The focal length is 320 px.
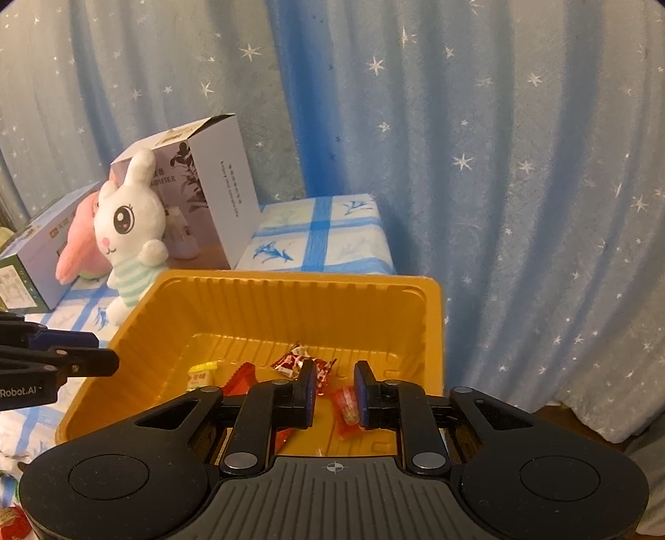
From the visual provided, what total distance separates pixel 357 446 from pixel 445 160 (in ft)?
1.37

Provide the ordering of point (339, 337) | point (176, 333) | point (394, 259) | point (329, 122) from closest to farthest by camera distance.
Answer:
point (339, 337), point (176, 333), point (329, 122), point (394, 259)

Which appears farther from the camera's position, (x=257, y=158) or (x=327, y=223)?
(x=257, y=158)

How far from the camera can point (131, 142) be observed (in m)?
0.57

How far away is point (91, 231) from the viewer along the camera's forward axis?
1.296 ft

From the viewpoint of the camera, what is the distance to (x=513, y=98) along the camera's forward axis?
345 millimetres

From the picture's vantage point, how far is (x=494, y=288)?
20.78 inches

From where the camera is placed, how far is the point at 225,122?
37.8 cm

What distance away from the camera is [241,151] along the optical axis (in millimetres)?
431

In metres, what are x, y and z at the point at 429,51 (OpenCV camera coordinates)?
(0.128, -0.297, 0.346)

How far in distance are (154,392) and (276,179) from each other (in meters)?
0.40

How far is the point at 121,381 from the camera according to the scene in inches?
9.00

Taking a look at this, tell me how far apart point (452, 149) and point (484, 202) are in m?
0.10

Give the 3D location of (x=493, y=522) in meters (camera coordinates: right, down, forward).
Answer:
(0.026, 0.040, 0.035)

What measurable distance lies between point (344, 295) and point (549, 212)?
392mm

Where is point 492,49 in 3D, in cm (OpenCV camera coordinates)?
(21.7, -30.9, 32.5)

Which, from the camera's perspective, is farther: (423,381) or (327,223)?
(327,223)

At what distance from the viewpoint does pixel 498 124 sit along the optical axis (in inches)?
15.26

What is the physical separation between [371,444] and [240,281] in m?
0.18

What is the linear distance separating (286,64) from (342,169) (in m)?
0.21

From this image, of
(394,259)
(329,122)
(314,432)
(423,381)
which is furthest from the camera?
(394,259)

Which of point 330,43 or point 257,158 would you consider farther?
point 257,158

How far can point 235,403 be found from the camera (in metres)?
0.08
